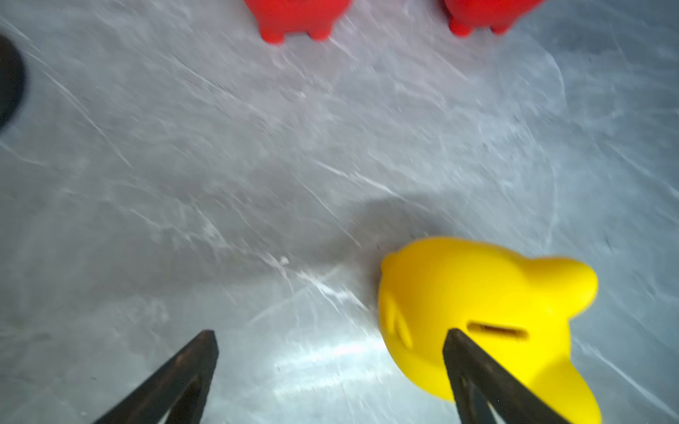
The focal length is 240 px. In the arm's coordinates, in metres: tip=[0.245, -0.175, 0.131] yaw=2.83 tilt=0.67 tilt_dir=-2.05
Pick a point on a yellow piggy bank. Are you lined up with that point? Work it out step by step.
Yellow piggy bank: pixel (453, 283)
Going straight down, the gripper lands at: (314, 295)
Error right in the picture ≈ 0.073 m
Error up in the picture ≈ 0.017 m
Picture right, in the arm's axes = (cos(yaw), sin(yaw)) = (cos(2.83), sin(2.83)) = (-0.952, 0.307)
Picture up, in the arm's axes = (-sin(yaw), cos(yaw)) = (-0.307, -0.952)
Move = error right × picture right + error up × picture up = 0.073 × (-0.952, 0.307) + 0.017 × (-0.307, -0.952) = (-0.075, 0.006) m
New position = tip + move = (0.245, -0.175) + (-0.075, 0.006) = (0.170, -0.169) m
Distance to move = √((-0.075)² + 0.006²) = 0.075 m
Lined up (within 0.02 m)? 0.075 ≥ 0.02, so no
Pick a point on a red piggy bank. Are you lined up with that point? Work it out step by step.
Red piggy bank: pixel (472, 13)
Going straight down, the gripper lands at: (314, 295)
Error right in the picture ≈ 0.149 m
Error up in the picture ≈ 0.251 m
Picture right, in the arm's axes = (cos(yaw), sin(yaw)) = (cos(2.83), sin(2.83)) = (-0.952, 0.307)
Picture up, in the arm's axes = (-sin(yaw), cos(yaw)) = (-0.307, -0.952)
Move = error right × picture right + error up × picture up = 0.149 × (-0.952, 0.307) + 0.251 × (-0.307, -0.952) = (-0.219, -0.193) m
New position = tip + move = (0.245, -0.175) + (-0.219, -0.193) = (0.026, -0.368) m
Distance to move = √((-0.219)² + (-0.193)²) = 0.292 m
Lined up (within 0.02 m)? 0.292 ≥ 0.02, so no
